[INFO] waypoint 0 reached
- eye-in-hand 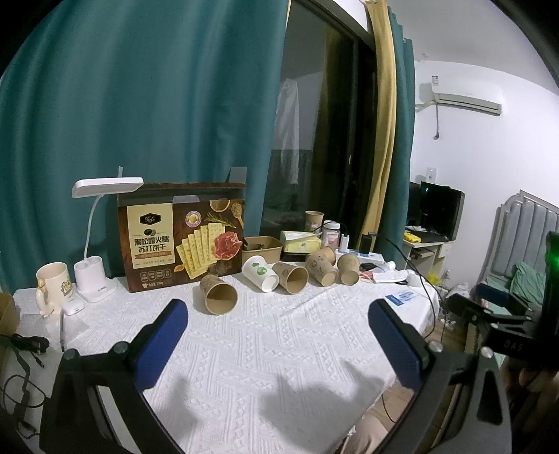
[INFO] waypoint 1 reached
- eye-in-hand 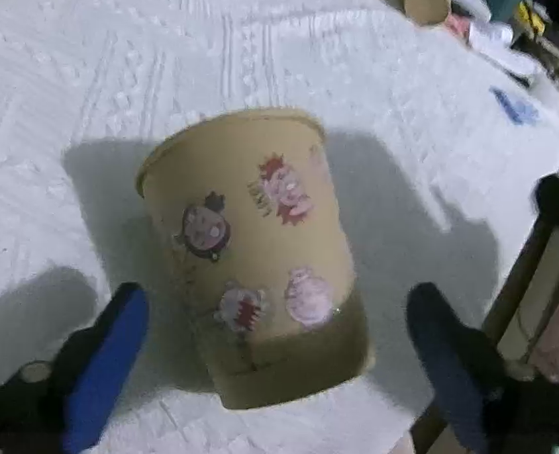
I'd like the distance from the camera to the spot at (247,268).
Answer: ~0.110 m
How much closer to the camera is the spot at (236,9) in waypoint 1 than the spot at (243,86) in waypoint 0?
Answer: 0.241 m
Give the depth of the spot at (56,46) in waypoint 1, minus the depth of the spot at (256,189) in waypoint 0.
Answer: -0.485 m
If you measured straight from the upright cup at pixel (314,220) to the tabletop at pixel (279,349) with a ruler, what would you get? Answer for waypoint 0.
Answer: ~0.558 m
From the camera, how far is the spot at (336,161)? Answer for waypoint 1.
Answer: ~0.233 m
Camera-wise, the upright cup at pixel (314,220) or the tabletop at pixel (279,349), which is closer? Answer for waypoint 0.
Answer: the tabletop
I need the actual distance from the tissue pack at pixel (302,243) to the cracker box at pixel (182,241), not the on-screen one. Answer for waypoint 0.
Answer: ~0.380 m
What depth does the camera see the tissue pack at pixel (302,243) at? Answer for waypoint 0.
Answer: ~0.699 m
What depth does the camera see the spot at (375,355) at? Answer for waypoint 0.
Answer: ~0.333 m
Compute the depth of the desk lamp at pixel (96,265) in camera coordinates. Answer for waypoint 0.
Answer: ~0.384 m
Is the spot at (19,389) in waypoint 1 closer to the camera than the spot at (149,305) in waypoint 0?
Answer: yes
